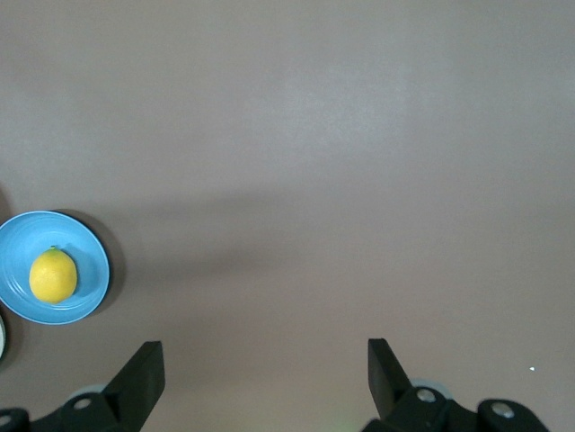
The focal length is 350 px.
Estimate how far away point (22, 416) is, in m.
0.097
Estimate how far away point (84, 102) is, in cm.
55.3
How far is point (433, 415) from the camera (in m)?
0.095
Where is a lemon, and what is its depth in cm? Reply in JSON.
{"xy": [52, 275], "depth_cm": 54.0}
